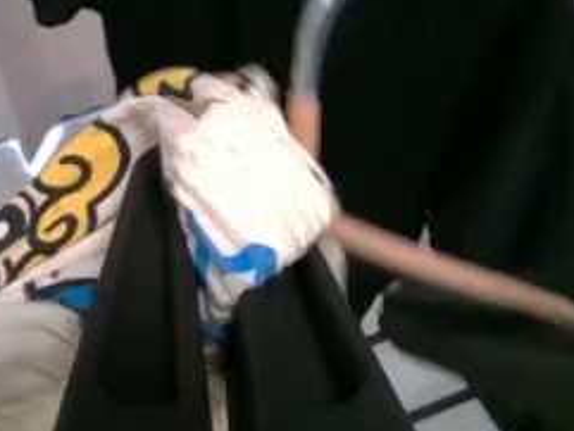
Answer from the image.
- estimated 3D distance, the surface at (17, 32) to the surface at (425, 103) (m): 0.95
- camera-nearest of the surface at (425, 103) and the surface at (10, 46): surface at (425, 103)
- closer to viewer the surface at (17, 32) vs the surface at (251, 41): surface at (251, 41)
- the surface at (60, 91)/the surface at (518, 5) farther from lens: surface at (60, 91)
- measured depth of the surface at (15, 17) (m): 1.28
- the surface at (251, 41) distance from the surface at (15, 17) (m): 0.83
